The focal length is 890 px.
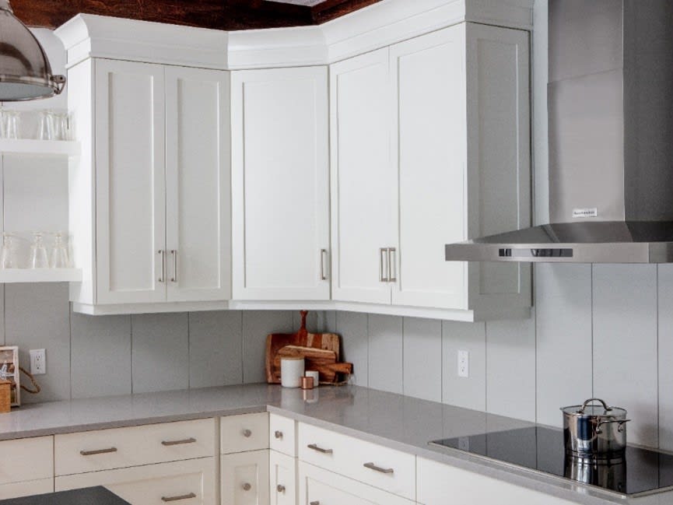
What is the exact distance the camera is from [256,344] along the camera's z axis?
425 cm

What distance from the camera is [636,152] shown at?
263cm

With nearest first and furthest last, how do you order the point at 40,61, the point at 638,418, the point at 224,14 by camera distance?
the point at 40,61, the point at 638,418, the point at 224,14

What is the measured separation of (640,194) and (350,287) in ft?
4.41

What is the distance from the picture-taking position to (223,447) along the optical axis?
139 inches

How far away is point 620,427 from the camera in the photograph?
2623 millimetres

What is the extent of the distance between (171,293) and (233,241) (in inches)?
14.2

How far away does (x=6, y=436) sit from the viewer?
3.08 meters

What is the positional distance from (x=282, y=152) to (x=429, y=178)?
830 mm

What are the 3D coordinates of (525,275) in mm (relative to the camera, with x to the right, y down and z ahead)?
(675, 83, 3168)

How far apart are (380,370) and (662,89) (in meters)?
1.83

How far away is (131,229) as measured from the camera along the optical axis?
3.59 m

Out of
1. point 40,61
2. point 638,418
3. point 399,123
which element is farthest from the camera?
point 399,123

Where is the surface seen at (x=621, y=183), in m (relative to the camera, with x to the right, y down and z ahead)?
(0.84, -0.20, 2.63)

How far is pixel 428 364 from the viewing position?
3.68 m

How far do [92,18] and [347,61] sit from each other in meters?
1.03

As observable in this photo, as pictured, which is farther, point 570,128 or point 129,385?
point 129,385

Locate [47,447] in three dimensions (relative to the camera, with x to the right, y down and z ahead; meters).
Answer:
(-1.04, 0.70, 3.17)

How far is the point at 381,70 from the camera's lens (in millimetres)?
3416

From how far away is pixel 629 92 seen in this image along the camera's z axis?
2621mm

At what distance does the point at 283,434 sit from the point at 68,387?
973 mm

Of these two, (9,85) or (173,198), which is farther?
(173,198)

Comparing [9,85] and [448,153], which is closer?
[9,85]
